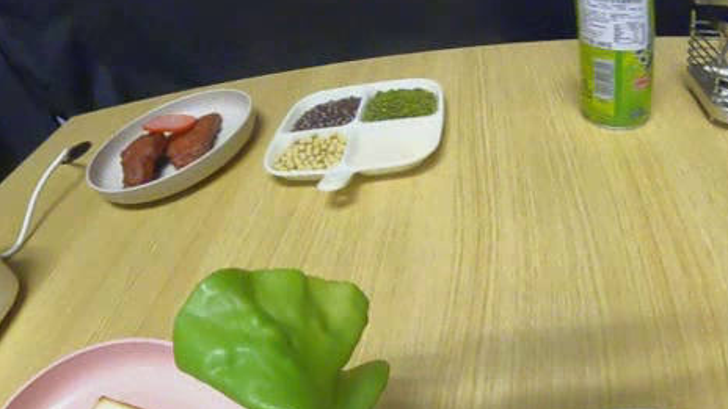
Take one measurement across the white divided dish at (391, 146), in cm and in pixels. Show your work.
True size ≈ 16.8 cm
Edge pixels: (264, 153), (444, 117)
Apparent size = √((444 - 264)² + (153 - 117)²) = 184 px
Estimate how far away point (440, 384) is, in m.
0.254
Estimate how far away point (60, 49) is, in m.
0.938
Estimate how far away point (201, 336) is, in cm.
14.3
